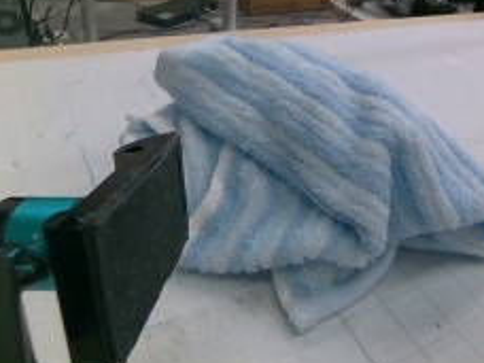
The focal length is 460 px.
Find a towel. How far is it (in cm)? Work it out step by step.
Pixel: (330, 181)
Edges: (272, 271), (377, 79)
Span in pixels = sqrt((377 - 272)^2 + (271 - 79)^2) = 219 px
Actual span ≈ 9.3 cm
Depth = focal length * actual span / span in pixels = 460 * 9.3 / 219 = 19.5 cm
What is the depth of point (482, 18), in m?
0.669
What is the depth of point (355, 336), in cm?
17.8
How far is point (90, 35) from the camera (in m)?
1.732
